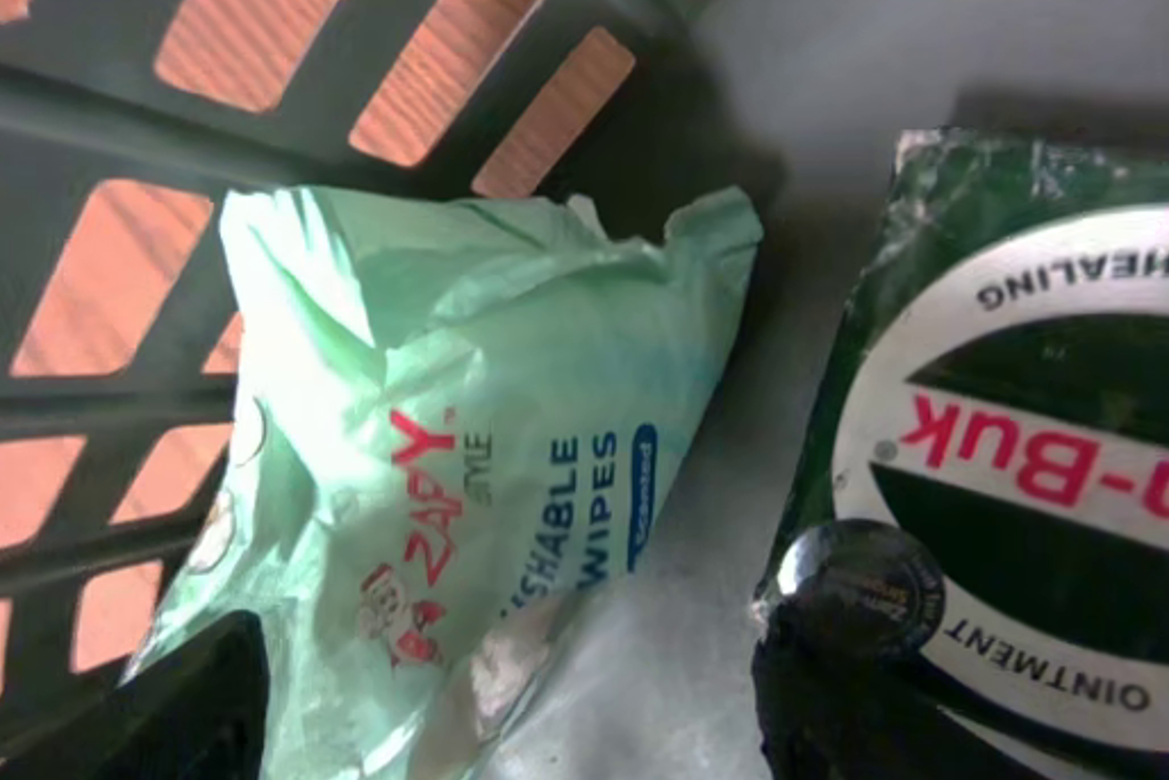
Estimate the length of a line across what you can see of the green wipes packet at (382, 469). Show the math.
True size ≈ 5.4 cm
Edges: (230, 438), (651, 526)
Size in pixels = sqrt((651 - 230)^2 + (526 - 438)^2) = 430 px
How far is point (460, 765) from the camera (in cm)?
10.2
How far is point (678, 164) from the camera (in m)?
0.111
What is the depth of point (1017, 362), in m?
0.078
